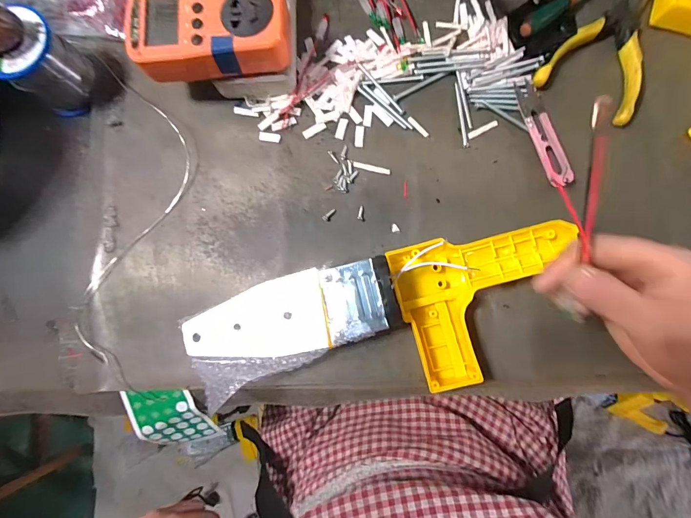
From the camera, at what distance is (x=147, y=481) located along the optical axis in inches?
42.81

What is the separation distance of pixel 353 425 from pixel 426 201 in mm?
258

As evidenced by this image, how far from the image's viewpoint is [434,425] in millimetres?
360

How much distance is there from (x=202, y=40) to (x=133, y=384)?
0.981 ft

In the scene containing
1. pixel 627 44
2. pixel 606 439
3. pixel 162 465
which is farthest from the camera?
pixel 162 465

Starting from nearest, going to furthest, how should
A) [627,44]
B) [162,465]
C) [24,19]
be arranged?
1. [24,19]
2. [627,44]
3. [162,465]

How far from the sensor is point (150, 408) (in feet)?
1.017

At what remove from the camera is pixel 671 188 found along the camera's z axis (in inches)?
11.87

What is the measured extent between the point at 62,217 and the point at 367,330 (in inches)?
12.20

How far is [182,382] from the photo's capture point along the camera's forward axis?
0.987ft

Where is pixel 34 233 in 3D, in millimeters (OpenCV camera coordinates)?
(-299, -24, 324)

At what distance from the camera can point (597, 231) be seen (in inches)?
12.08

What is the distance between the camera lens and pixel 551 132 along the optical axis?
30.4 centimetres

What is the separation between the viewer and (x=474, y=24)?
32.1cm

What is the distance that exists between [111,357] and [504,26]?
0.473 meters

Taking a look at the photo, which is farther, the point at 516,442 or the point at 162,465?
the point at 162,465

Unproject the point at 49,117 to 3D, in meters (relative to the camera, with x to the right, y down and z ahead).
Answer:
(-0.301, -0.144, 0.341)

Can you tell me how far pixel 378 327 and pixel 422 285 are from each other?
0.193 feet

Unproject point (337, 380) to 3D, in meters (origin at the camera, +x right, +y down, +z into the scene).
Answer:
(-0.007, 0.108, 0.299)

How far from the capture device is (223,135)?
323 millimetres

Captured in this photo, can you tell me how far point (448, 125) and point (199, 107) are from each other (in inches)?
9.44

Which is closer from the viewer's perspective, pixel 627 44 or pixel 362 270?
pixel 362 270

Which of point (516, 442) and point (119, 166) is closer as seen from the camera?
point (119, 166)
